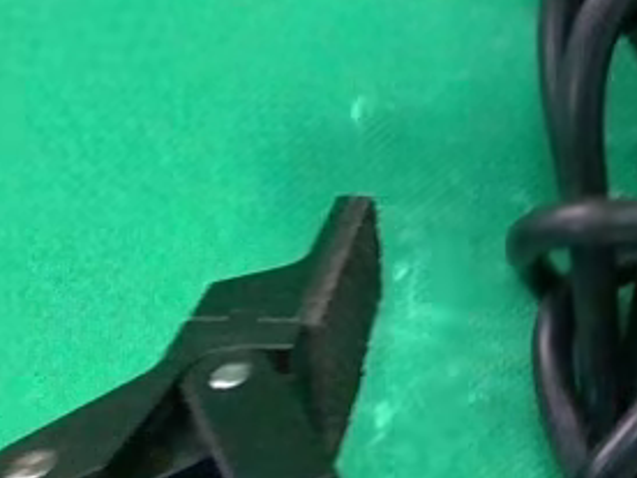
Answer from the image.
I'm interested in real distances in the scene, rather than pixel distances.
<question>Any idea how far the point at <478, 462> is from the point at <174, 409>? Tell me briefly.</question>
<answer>About 6.7 cm, straight-line.</answer>
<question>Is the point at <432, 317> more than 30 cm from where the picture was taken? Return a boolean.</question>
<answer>False</answer>
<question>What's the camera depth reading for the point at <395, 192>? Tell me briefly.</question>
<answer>Close to 16.7 cm.</answer>
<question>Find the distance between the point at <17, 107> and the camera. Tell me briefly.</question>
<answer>Depth: 18.6 cm.</answer>
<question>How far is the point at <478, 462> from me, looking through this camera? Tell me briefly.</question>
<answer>It's 16.6 cm away.</answer>
